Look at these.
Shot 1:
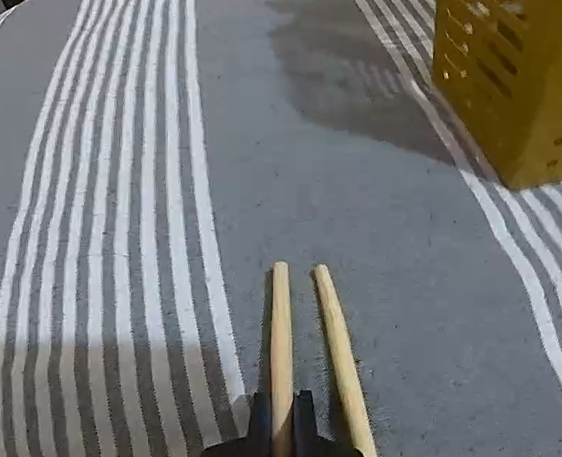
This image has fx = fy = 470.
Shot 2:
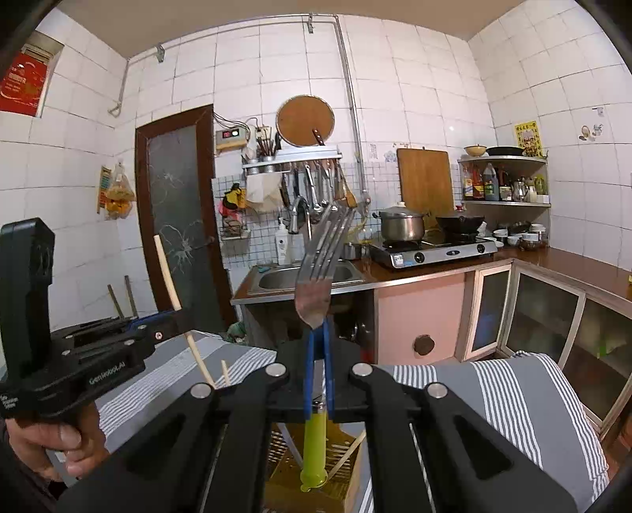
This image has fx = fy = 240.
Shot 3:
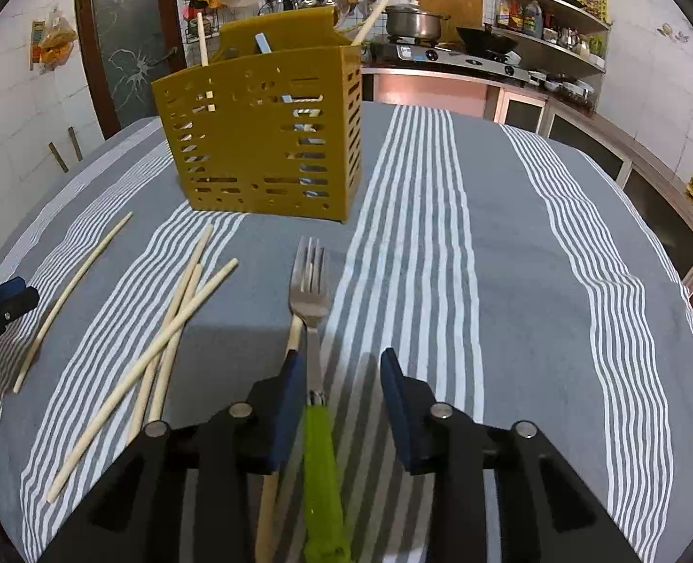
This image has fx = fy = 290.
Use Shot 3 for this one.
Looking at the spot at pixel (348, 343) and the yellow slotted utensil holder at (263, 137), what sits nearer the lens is the spot at pixel (348, 343).
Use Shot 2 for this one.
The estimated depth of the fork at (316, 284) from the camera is 120 millimeters.
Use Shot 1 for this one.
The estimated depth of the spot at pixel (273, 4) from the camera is 253 millimeters.
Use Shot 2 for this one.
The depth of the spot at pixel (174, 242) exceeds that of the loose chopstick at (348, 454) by 1288 millimeters.
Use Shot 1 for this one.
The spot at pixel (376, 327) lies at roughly 129 millimeters from the camera.
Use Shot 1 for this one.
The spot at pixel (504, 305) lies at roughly 127 millimeters from the camera.
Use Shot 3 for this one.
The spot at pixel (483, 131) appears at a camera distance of 358 millimeters.
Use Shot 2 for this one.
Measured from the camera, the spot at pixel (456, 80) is 1367 millimeters away.
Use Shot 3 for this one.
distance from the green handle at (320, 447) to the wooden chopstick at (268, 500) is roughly 36 millimeters
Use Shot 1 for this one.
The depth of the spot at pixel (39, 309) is 148 millimeters.
